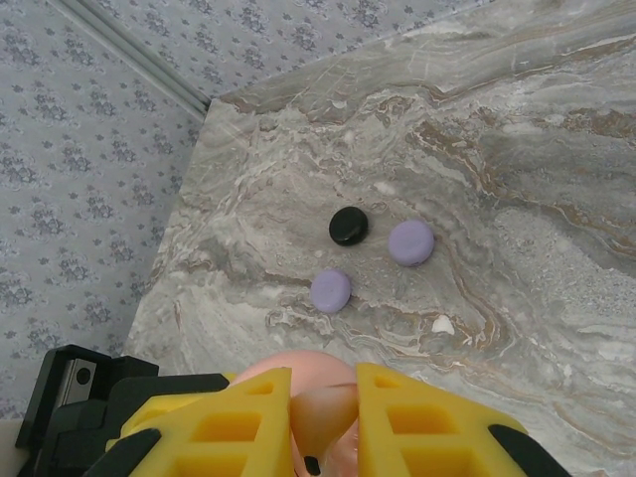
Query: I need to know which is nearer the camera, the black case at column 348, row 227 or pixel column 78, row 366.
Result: Pixel column 78, row 366.
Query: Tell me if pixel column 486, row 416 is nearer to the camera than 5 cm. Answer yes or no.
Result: No.
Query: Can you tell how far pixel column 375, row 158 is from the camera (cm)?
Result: 49.7 cm.
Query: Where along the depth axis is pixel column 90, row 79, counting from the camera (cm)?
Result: 67.7 cm.
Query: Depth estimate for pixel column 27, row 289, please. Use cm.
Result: 59.3 cm.
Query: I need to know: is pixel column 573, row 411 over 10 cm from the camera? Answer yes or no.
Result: Yes.
